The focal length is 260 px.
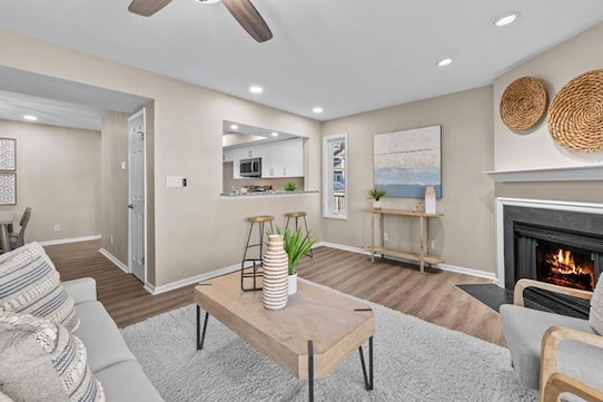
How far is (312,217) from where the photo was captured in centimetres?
503

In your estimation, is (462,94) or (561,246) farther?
(462,94)

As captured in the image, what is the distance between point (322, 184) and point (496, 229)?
295 centimetres

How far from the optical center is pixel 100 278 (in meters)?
3.59

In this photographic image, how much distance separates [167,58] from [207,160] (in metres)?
1.25

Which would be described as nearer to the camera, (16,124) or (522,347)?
(522,347)

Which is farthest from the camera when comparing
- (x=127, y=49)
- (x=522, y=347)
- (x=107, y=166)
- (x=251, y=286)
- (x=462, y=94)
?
(x=107, y=166)

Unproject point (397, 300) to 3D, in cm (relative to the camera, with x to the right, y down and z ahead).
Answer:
(103, 104, 278)

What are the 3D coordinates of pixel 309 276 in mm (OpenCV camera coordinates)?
(124, 994, 3527)

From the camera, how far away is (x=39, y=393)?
0.69 meters

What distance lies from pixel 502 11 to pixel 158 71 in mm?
3253

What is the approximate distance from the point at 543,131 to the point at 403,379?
8.60 feet

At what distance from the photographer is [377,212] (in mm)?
4003

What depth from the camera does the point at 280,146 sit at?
5439 millimetres

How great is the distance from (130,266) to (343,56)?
383 centimetres

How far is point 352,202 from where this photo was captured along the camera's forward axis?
4.78m

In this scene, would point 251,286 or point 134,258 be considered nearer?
point 251,286

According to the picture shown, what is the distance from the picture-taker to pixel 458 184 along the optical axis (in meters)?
3.52

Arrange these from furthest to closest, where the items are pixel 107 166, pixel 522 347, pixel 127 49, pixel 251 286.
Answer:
1. pixel 107 166
2. pixel 127 49
3. pixel 251 286
4. pixel 522 347

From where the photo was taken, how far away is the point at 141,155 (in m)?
3.36

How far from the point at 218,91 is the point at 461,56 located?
114 inches

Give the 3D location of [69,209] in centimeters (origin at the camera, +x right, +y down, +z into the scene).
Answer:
(-482, 16, 565)

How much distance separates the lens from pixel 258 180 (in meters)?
6.76
